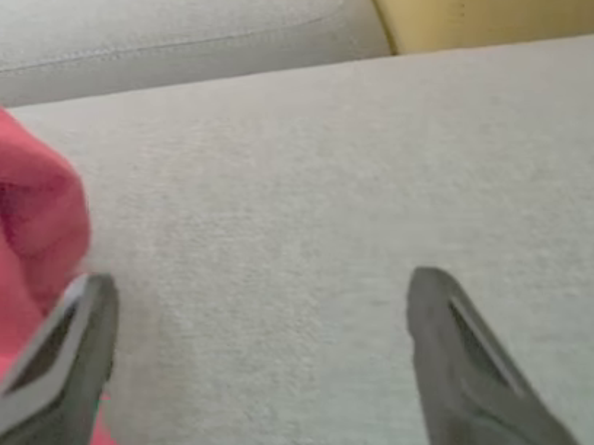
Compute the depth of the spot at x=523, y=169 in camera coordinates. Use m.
0.290 m.
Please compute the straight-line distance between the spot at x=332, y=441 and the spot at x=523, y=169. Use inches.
5.9 in.
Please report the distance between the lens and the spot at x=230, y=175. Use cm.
30.5 cm.
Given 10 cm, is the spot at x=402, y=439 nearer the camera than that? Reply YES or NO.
NO.
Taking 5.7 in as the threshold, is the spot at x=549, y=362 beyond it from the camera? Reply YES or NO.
YES.
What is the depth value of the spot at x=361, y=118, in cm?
34.0 cm.
